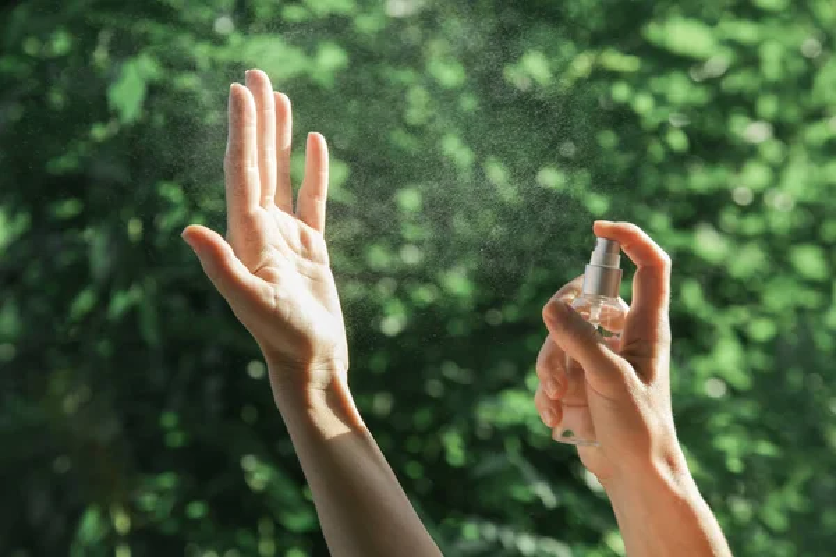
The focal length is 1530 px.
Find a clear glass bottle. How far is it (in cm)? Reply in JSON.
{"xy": [606, 327], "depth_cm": 87.0}
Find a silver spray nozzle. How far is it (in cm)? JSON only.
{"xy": [604, 269], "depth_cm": 83.1}
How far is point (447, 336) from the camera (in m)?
1.118
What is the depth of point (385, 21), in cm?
108.6
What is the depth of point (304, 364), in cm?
81.2
